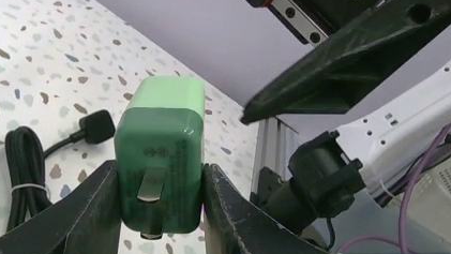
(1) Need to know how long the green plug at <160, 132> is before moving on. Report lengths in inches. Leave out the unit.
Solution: 2.2
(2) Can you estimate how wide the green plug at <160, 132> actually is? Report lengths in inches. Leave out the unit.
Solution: 1.0
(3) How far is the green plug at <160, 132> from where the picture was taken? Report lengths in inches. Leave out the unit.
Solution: 4.9
